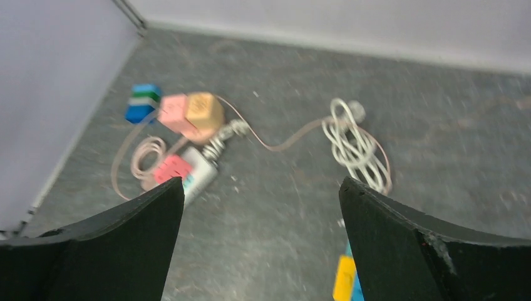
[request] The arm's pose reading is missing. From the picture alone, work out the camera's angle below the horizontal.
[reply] about 63°
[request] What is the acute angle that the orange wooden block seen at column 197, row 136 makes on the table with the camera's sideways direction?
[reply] about 0°
